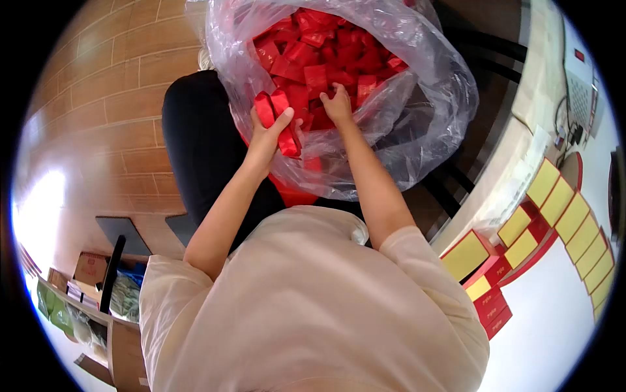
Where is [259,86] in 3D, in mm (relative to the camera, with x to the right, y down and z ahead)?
(-125, -229, 360)

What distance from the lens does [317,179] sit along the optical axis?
0.443 meters

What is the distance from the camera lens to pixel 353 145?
1.218 ft

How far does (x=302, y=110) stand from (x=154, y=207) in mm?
1004

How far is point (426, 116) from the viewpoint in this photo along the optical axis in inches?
15.97

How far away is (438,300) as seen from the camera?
170 mm

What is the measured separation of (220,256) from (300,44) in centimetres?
49.7

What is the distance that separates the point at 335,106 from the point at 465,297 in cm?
41.8

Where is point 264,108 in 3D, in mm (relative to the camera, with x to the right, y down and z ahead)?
(-90, -145, 299)

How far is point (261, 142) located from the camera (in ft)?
0.960

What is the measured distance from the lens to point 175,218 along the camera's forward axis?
0.952m

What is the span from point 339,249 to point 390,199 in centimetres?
11.8

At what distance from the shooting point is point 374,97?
0.479 m

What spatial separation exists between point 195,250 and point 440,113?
559mm

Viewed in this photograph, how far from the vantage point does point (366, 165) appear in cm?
34.9

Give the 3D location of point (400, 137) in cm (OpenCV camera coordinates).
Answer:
(20.0, -14.8, 45.3)

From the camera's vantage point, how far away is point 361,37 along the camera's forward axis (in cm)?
43.1
